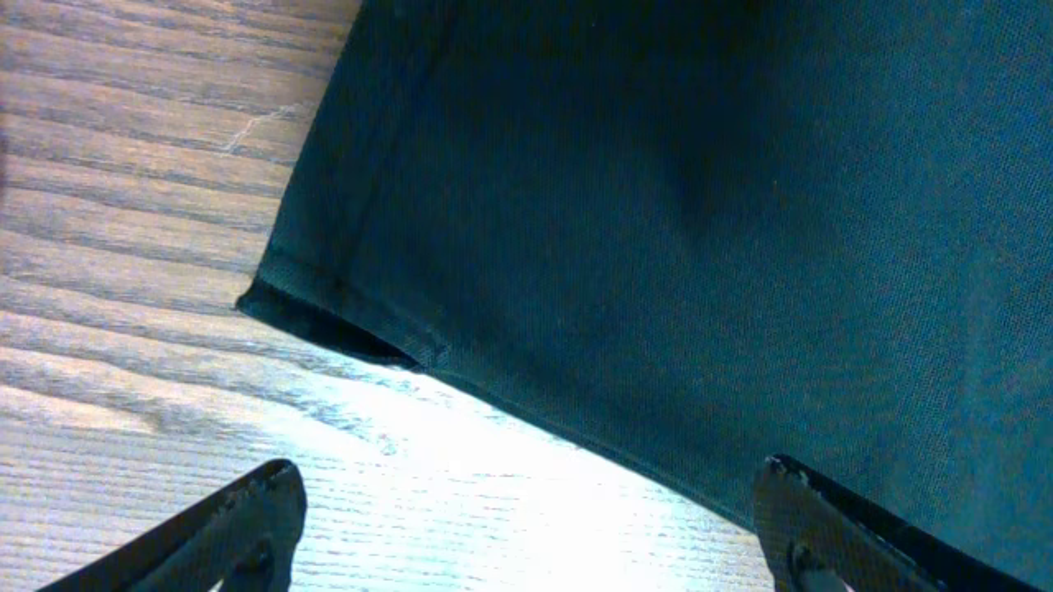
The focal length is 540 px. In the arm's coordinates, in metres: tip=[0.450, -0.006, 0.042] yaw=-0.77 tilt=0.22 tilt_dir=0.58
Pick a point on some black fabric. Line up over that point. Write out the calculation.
Black fabric: at (675, 212)
Going straight down, the gripper lands at: (517, 376)
Error right in the picture ≈ 0.040 m
Error up in the picture ≈ 0.044 m
Picture right, in the arm's axes = (cos(yaw), sin(yaw)) = (cos(-0.77), sin(-0.77)) = (0.718, -0.696)
Picture up, in the arm's axes = (-sin(yaw), cos(yaw)) = (0.696, 0.718)
Move = error right * picture right + error up * picture up = 0.040 * (0.718, -0.696) + 0.044 * (0.696, 0.718) = (0.059, 0.004) m
New position = tip + move = (0.450, -0.006) + (0.059, 0.004) = (0.509, -0.002) m
Distance to move = sqrt(0.059^2 + 0.004^2) = 0.059 m
Lined up before the move (within 0.02 m)? 0.059 >= 0.02, so no
